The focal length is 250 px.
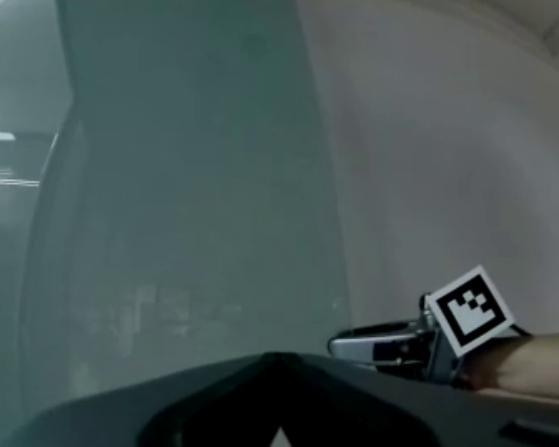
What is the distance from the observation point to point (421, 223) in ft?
1.75

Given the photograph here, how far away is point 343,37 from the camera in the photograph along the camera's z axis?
2.478 feet

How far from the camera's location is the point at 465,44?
903 millimetres

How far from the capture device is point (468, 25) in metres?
1.01

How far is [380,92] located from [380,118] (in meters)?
0.12

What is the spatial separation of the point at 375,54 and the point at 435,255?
69.6cm

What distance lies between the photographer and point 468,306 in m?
0.22

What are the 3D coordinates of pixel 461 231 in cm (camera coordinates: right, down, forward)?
(45.1, 1.9, 54.1)

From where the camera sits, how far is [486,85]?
31.25 inches

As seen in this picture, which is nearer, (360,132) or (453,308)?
(453,308)

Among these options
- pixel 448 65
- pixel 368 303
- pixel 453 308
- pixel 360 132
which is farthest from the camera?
pixel 448 65

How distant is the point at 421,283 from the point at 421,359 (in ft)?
0.94

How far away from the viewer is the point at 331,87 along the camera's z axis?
0.65 metres

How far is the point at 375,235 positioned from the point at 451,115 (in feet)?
1.78

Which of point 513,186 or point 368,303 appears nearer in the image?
point 368,303

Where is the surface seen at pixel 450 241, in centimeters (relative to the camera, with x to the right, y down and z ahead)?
(40.5, 4.2, 52.7)

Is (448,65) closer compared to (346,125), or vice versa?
(346,125)

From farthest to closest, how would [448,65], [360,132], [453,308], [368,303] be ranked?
[448,65]
[360,132]
[368,303]
[453,308]

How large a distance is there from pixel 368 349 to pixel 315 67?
2.419 feet

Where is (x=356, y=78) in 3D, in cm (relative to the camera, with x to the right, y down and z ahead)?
(23.0, -43.5, 67.6)

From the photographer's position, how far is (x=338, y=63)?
0.69 metres

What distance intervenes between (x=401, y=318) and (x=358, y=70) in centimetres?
70.8

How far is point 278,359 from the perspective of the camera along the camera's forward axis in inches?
3.78
